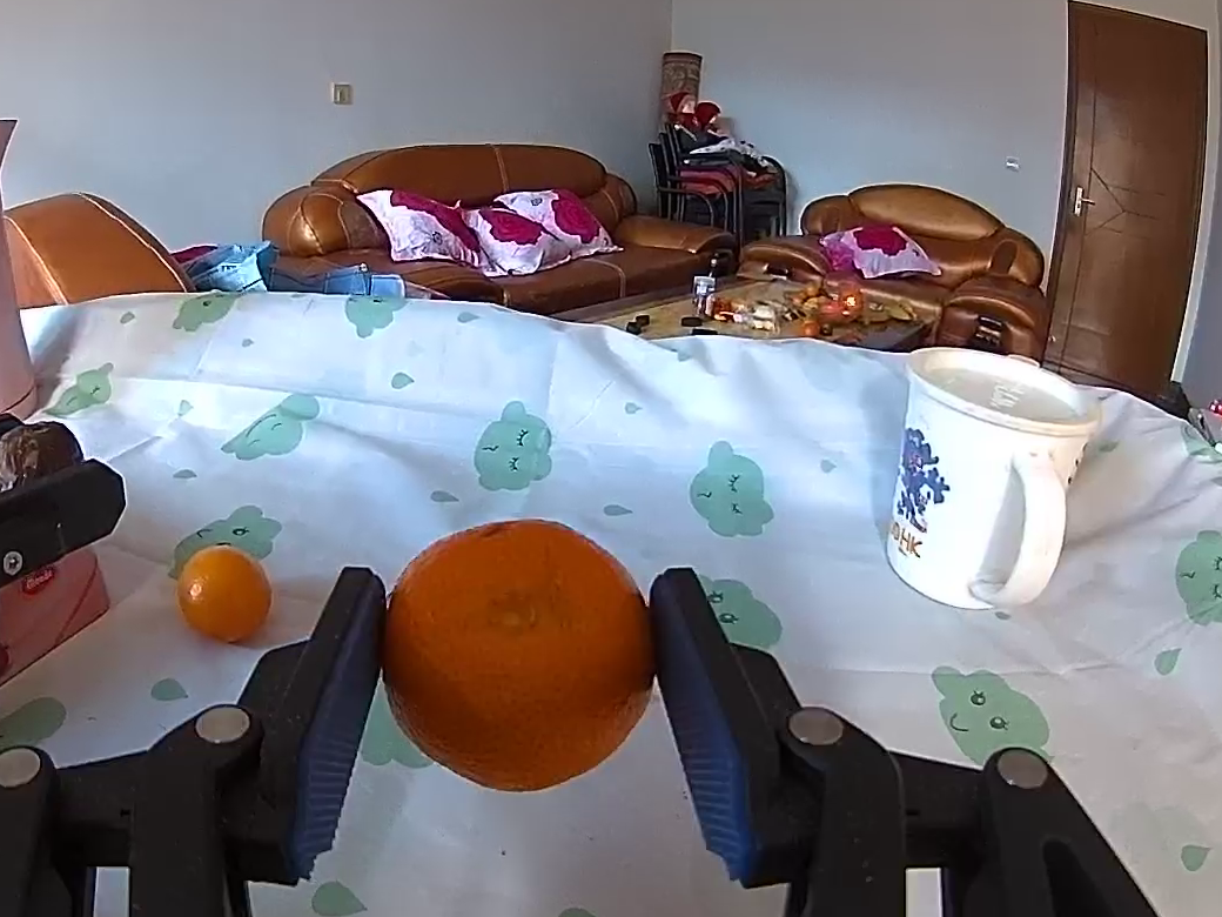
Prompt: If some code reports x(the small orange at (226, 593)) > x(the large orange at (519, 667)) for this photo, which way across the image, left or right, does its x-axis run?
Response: left

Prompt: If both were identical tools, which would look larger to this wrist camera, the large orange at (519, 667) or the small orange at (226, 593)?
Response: the large orange

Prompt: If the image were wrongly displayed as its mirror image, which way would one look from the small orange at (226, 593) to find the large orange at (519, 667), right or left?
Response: left

